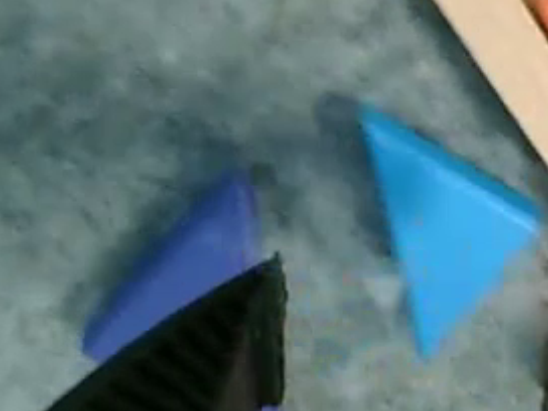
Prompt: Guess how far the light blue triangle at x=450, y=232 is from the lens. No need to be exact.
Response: The light blue triangle at x=450, y=232 sits about 6 in away.

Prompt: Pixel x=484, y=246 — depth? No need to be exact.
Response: Roughly 6 in from the viewpoint.

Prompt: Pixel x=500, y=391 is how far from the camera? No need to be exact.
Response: I'd estimate 7 in.

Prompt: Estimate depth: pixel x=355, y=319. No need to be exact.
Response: 7 in from the camera.

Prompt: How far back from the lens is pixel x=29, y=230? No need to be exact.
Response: Looks like 6 in.

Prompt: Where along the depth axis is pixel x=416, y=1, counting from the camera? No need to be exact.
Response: Around 5 in.

